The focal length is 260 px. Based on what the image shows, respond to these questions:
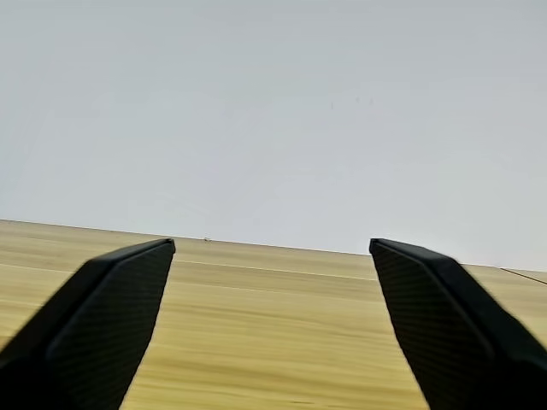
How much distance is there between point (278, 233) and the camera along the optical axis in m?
0.720

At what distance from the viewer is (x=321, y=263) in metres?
0.601

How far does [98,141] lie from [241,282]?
0.583 metres

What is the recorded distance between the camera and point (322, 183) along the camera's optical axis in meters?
0.689

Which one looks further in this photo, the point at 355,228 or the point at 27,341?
the point at 355,228

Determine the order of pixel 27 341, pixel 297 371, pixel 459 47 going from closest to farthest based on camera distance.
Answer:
pixel 27 341 < pixel 297 371 < pixel 459 47

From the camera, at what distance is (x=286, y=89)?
65.4cm

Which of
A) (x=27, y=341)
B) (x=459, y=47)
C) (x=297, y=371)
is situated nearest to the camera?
(x=27, y=341)

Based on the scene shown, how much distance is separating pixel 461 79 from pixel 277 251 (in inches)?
24.18

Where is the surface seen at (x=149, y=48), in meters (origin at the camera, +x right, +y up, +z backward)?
(-0.312, 0.432, -0.649)

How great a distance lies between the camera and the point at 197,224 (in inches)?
28.71

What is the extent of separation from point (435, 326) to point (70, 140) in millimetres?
906

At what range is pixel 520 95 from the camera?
61.8 centimetres

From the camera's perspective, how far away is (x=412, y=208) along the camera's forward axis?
0.683 m

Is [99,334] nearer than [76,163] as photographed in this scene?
Yes

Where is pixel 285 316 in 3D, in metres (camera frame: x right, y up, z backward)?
(0.015, -0.128, -0.347)

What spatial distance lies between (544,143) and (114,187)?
1120 mm

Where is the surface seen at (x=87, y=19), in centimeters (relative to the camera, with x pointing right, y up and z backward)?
(-46.7, 50.6, -64.0)

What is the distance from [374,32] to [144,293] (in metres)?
0.769

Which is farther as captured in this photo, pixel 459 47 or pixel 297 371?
pixel 459 47

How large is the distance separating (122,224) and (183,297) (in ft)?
1.583

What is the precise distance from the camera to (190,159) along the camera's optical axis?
0.698 metres

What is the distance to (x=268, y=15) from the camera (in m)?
0.621
